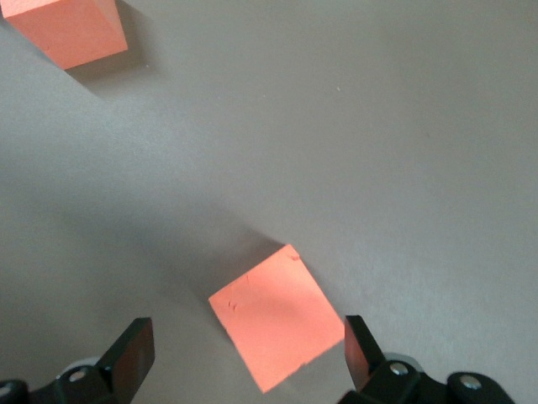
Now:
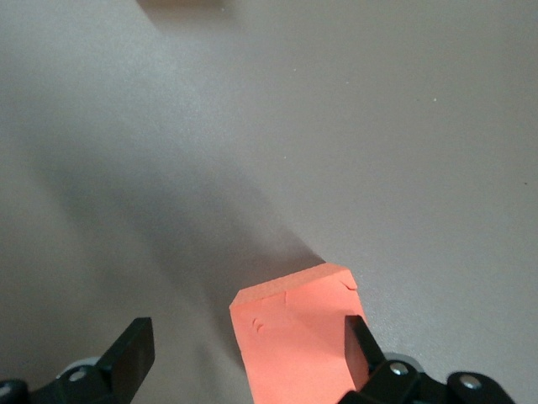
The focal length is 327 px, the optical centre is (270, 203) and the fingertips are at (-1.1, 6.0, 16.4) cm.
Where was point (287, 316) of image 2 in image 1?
[253, 293]
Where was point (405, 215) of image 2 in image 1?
[340, 188]
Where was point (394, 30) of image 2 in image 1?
[291, 42]
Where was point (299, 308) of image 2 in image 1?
[260, 284]
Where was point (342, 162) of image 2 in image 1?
[278, 161]
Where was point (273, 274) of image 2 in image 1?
[243, 265]
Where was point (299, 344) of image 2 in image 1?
[268, 311]
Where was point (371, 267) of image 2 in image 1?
[324, 238]
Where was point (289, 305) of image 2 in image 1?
[252, 284]
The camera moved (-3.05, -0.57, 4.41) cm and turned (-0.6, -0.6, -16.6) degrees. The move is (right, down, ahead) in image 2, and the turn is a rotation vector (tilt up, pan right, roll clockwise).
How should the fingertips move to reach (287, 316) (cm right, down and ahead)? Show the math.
In image 1: (253, 293)
Lens distortion: small
Corrected for the turn = (253, 293) rotated by (0.6, 0.6, 16.6) degrees = (232, 281)
Parallax in x = 232 − 287 = -55 px
Pixels from centre = 232 − 270 = -38 px
Depth = (focal length × move right − pixels from centre × move ahead) / parallax = (327 × (-3.05) − (-38) × 4.41) / (-55) = (-997.35 − (-167.58)) / (-55) = -829.77 / (-55) = 15.1 cm
Right of the camera = (x − centre x) × depth / focal length = (287 − 270) × 15.1 / 327 = 0.8 cm
Down from the camera = (y − centre y) × depth / focal length = (316 − 203) × 15.1 / 327 = 5.2 cm
From the fingertips = (right, down, depth) − fingertips = (0.8, 5.2, 15.1) − (-1.1, 6.0, 16.4) = (1.9, -0.8, -1.3) cm
Between the fingers? yes
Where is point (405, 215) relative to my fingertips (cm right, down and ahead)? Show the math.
In image 1: (340, 188)
Lens distortion: small
Corrected for the turn = (340, 188) rotated by (0.6, 0.6, 16.6) degrees = (345, 206)
Parallax in x = 345 − 405 = -60 px
Pixels from centre = 345 − 270 = 75 px
Depth = (focal length × move right − pixels from centre × move ahead) / parallax = (327 × (-3.05) − 75 × 4.41) / (-60) = (-997.35 − 330.75) / (-60) = -1328.1 / (-60) = 22.1 cm
Right of the camera = (x − centre x) × depth / focal length = (405 − 270) × 22.1 / 327 = 9.1 cm
Down from the camera = (y − centre y) × depth / focal length = (215 − 203) × 22.1 / 327 = 0.8 cm
From the fingertips = (right, down, depth) − fingertips = (9.1, 0.8, 22.1) − (-1.1, 6.0, 16.4) = (10.2, -5.2, 5.7) cm
Between the fingers? no
